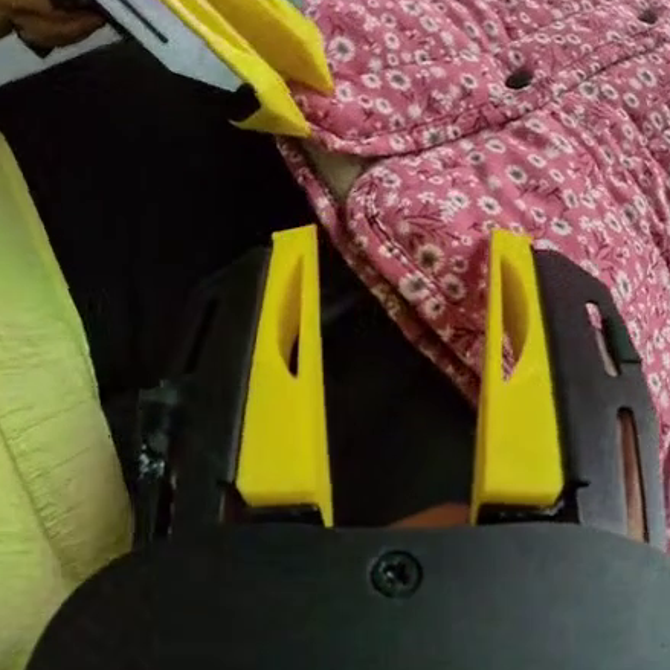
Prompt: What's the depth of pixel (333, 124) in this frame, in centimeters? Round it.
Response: About 20 cm.

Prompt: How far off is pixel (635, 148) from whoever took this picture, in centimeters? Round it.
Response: About 20 cm.

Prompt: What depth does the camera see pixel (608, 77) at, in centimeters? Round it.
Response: About 21 cm.

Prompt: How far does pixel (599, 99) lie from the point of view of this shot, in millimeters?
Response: About 207 mm.

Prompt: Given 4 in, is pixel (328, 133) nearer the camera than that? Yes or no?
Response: No.

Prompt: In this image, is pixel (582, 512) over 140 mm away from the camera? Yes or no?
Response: No.

